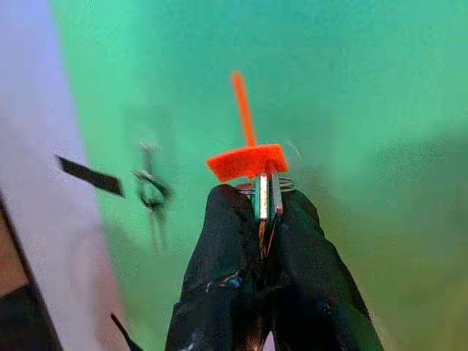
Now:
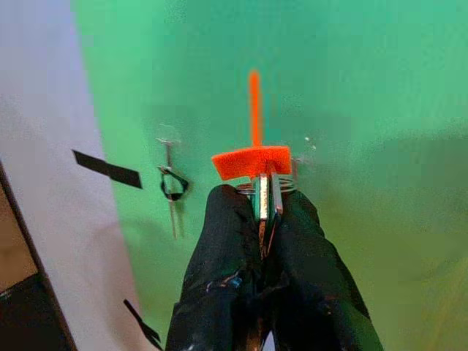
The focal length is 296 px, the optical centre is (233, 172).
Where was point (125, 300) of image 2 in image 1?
[110, 312]
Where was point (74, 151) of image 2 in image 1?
[58, 157]
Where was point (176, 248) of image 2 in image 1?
[158, 260]
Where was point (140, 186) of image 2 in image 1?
[121, 194]
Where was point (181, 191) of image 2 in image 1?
[161, 199]
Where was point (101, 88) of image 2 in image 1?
[81, 93]
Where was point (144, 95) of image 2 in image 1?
[122, 99]
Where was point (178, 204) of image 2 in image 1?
[158, 213]
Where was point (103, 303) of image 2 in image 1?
[89, 314]
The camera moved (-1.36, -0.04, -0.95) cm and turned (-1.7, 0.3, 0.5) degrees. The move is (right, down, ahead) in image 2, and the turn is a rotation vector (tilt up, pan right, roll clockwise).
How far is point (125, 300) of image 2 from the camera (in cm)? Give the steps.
Match in image 1: (110, 312)
Lens distortion: small
Without the rotation = (110, 312) rotated by (1.7, -0.3, -0.5) degrees = (111, 303)
Shift in x = 111 - 125 = -14 px
Pixels from centre = 111 - 233 = -122 px
Depth = (focal length · move right - pixels from centre · move ahead) / shift = (296 · (-1.36) - (-122) · (-0.95)) / (-14) = (-402.56 - 115.9) / (-14) = -518.46 / (-14) = 37.0 cm
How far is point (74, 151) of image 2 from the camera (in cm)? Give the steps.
Match in image 1: (58, 157)
Lens distortion: small
Without the rotation = (58, 157) rotated by (1.7, -0.3, -0.5) degrees = (55, 150)
Shift in x = 55 - 74 = -19 px
Pixels from centre = 55 - 233 = -178 px
Depth = (focal length · move right - pixels from centre · move ahead) / shift = (296 · (-1.36) - (-178) · (-0.95)) / (-19) = (-402.56 - 169.1) / (-19) = -571.66 / (-19) = 30.1 cm
